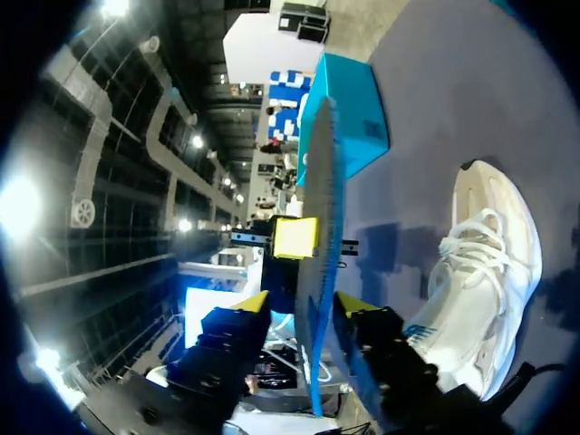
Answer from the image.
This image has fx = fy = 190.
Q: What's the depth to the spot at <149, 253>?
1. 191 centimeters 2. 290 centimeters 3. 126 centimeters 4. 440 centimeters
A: 4
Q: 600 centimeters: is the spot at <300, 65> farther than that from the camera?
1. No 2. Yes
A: 1
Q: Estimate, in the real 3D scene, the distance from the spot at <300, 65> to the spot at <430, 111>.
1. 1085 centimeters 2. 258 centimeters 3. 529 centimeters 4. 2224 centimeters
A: 3
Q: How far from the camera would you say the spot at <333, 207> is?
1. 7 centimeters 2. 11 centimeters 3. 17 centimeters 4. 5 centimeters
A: 1
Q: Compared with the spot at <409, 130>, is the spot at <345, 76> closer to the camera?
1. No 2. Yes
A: 1
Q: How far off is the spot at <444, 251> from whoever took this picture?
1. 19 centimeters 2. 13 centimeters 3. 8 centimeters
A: 2
